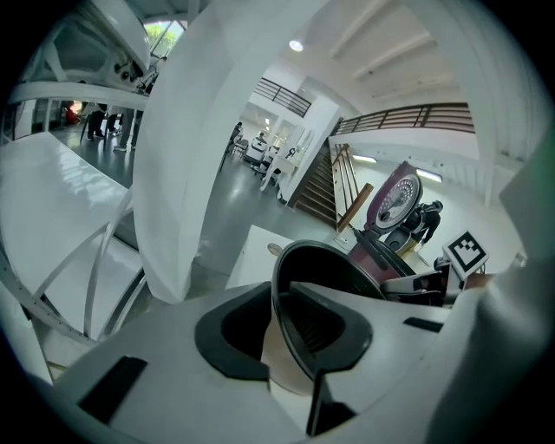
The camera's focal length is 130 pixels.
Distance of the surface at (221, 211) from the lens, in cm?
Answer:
about 146.1 centimetres
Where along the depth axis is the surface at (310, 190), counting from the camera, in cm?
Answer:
about 305.1 centimetres
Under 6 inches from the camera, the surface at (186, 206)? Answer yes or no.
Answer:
no
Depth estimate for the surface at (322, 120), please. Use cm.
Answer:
about 217.2 centimetres
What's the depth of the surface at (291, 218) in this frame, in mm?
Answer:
about 2228 millimetres
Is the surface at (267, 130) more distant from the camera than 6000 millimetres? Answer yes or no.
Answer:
no
